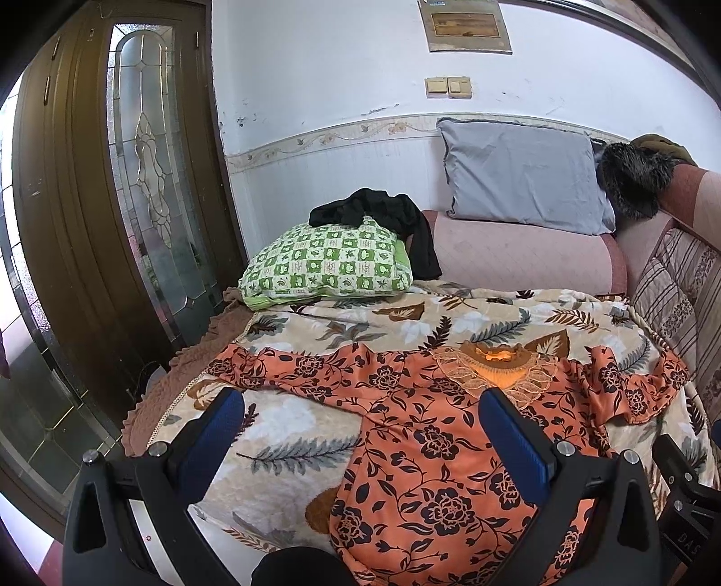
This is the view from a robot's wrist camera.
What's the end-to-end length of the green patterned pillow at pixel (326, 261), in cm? The length of the green patterned pillow at pixel (326, 261) is about 50.5 cm.
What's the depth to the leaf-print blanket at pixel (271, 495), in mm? The depth of the leaf-print blanket at pixel (271, 495) is 336 mm.
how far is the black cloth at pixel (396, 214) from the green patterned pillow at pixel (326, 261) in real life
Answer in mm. Going straight from the green patterned pillow at pixel (326, 261) to the black cloth at pixel (396, 214) covers 277 mm.
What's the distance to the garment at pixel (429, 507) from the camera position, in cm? The garment at pixel (429, 507) appears at a camera distance of 29.4 cm.
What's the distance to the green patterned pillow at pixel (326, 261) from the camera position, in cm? The depth of the green patterned pillow at pixel (326, 261) is 74.9 cm.
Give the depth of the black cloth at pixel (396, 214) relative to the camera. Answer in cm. The range from the camera to the black cloth at pixel (396, 214) is 82.9 cm.
